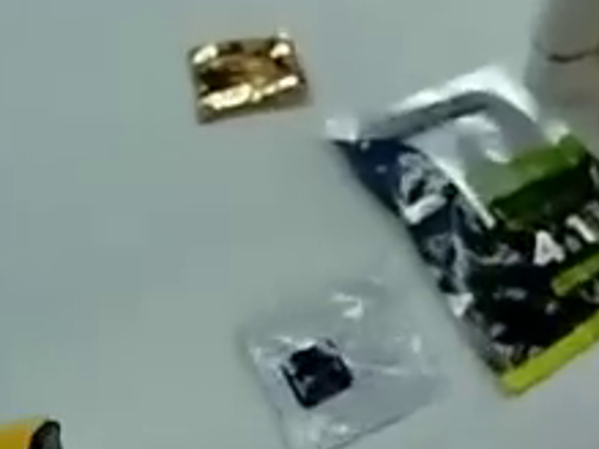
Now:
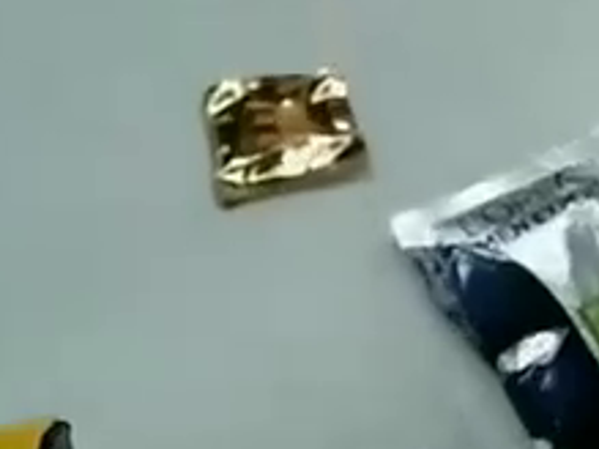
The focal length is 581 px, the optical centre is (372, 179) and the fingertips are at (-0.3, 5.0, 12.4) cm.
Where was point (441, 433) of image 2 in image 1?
[361, 264]
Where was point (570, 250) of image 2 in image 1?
[459, 143]
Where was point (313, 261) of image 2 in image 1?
[267, 153]
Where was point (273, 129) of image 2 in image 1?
[241, 73]
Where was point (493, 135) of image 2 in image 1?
[405, 73]
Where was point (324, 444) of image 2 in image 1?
[271, 270]
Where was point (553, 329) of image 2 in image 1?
[445, 193]
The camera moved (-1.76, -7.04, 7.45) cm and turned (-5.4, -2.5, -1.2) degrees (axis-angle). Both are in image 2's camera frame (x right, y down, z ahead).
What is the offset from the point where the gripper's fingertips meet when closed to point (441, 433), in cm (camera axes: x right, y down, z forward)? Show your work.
Match in image 1: (361, 264)
Lens distortion: too large to triangulate
Depth by eye ≈ 17.3 cm
Right of the camera ≈ 2.2 cm
Down from the camera ≈ 8.2 cm
Offset = (right, down, depth) - fingertips = (2.2, 8.2, 17.3) - (-0.3, 5.0, 12.4) = (2.5, 3.2, 4.9) cm
Between the fingers? no
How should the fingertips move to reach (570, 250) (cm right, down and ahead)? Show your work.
Match in image 1: (459, 143)
Lens distortion: small
Without the rotation = (459, 143) rotated by (5.4, 2.5, 1.2) degrees = (487, 89)
Parallax in y = 89 - 250 = -161 px
Pixels from centre = 89 - 179 = -90 px
Depth = (focal length * move down - pixels from centre * move ahead) / parallax = (581 * (-7.04) - (-90) * 7.45) / (-161) = (-4090.24 - (-670.5)) / (-161) = -3419.74 / (-161) = 21.2 cm
Right of the camera ≈ 7.5 cm
Down from the camera ≈ 2.7 cm
Offset = (right, down, depth) - fingertips = (7.5, 2.7, 21.2) - (-0.3, 5.0, 12.4) = (7.8, -2.3, 8.8) cm
Between the fingers? no
